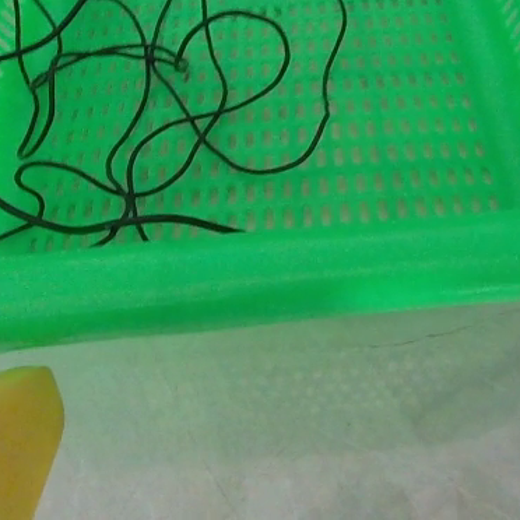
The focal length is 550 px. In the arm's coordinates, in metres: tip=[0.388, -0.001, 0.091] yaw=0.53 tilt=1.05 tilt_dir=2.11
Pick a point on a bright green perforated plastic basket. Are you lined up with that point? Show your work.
Bright green perforated plastic basket: pixel (305, 290)
Spot straight below the gripper: (341, 457)
Error right in the picture ≈ -0.004 m
Error up in the picture ≈ 0.011 m
Picture right, in the arm's axes = (cos(yaw), sin(yaw)) = (cos(0.53), sin(0.53)) = (0.863, 0.506)
Picture up, in the arm's axes = (-sin(yaw), cos(yaw)) = (-0.506, 0.863)
Move = error right × picture right + error up × picture up = -0.004 × (0.863, 0.506) + 0.011 × (-0.506, 0.863) = (-0.009, 0.007) m
Target = tip + move = (0.388, -0.001) + (-0.009, 0.007) = (0.379, 0.006) m
Distance to move = √((-0.009)² + 0.007²) = 0.011 m
Lined up (within 0.02 m)? 0.011 < 0.02, so yes
